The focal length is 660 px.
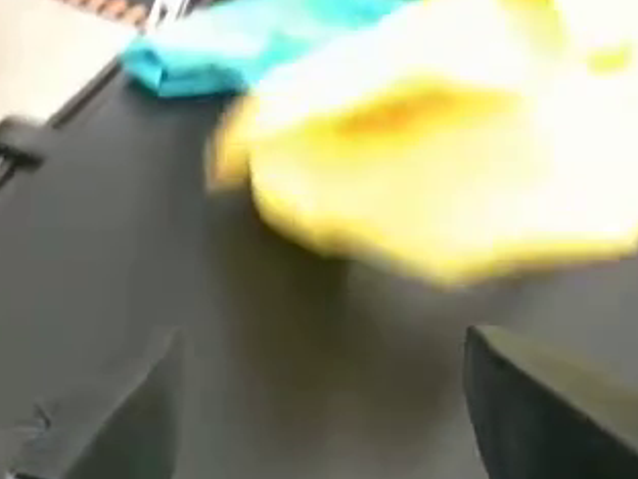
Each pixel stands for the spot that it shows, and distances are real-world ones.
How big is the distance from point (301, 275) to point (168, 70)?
0.168 m

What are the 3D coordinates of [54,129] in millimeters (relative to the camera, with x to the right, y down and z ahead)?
(-164, -68, 398)

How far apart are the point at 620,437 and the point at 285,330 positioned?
10.93 inches

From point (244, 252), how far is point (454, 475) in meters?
0.157

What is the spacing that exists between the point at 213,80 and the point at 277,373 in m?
0.217

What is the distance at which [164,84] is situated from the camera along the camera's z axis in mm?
432

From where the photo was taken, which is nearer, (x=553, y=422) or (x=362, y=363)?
(x=553, y=422)

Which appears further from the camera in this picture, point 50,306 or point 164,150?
point 164,150

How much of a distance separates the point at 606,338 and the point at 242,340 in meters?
0.210

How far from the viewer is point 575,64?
0.238 metres

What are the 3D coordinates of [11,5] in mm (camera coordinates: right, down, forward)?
(-880, -670, 1819)

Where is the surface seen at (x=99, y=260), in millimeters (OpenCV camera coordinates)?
(-117, 11, 343)

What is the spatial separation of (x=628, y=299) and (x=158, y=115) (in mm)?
315

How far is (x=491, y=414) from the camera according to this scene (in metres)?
0.096

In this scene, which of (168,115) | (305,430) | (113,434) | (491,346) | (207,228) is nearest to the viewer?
(113,434)

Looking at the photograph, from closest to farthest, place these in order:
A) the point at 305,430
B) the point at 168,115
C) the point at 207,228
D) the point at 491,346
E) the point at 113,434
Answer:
the point at 113,434 → the point at 491,346 → the point at 305,430 → the point at 207,228 → the point at 168,115

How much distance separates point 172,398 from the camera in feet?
0.312

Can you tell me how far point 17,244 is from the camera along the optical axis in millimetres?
337

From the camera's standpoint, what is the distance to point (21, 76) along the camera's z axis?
1.627m

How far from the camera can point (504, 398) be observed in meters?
0.093

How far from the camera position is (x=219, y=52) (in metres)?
0.442

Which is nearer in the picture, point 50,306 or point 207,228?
point 50,306

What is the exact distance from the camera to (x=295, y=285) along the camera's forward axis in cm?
36.4
